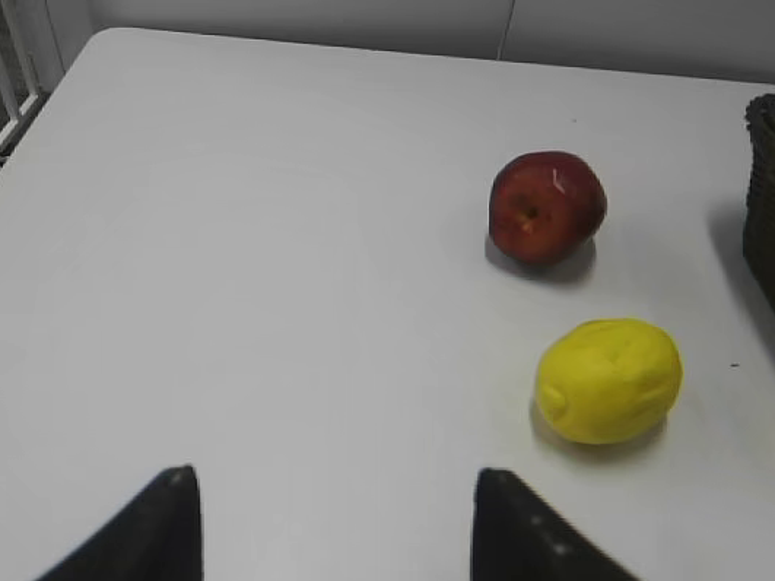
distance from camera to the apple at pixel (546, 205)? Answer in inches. Looks like 16.4 in.
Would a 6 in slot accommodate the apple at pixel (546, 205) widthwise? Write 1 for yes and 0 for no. 1
